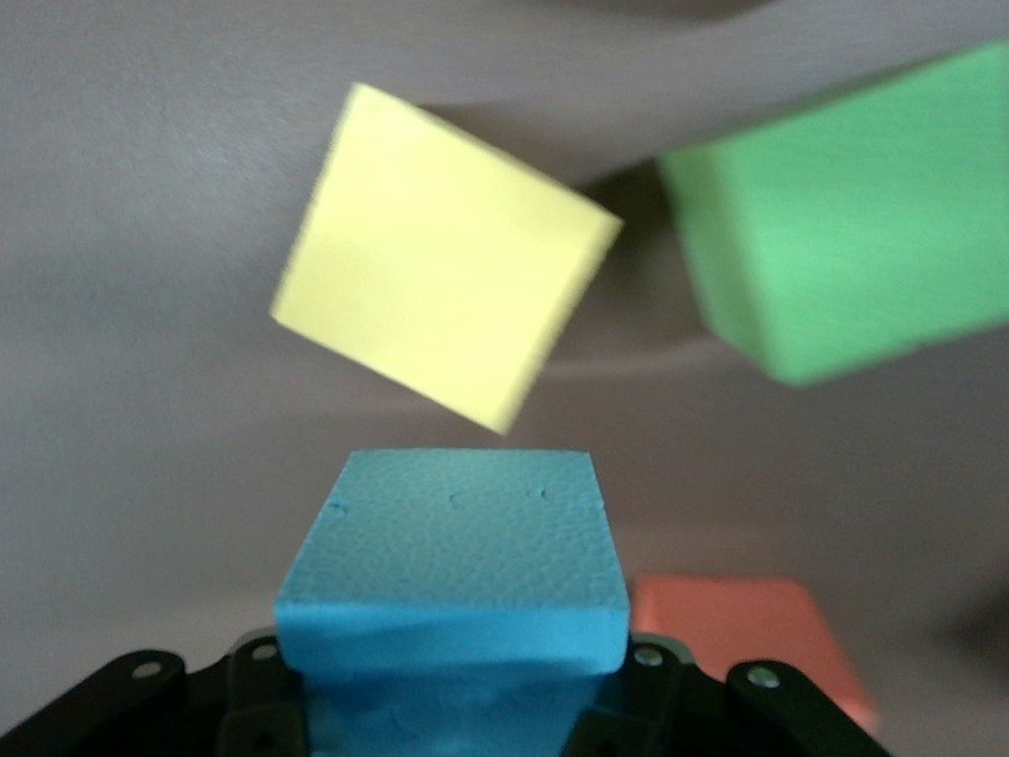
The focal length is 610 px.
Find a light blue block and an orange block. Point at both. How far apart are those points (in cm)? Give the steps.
Light blue block: at (450, 563), depth ≈ 10.9 cm
Orange block: at (733, 622), depth ≈ 21.8 cm
Gap across the image ≈ 10.6 cm
Depth gap = 21.8 - 10.9 = 10.9 cm
Distance = sqrt(gap across the image^2 + depth gap^2) = sqrt(10.6^2 + 10.9^2) = 15.2 cm
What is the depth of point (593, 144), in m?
0.188
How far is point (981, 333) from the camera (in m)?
0.203
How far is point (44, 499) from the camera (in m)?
0.243
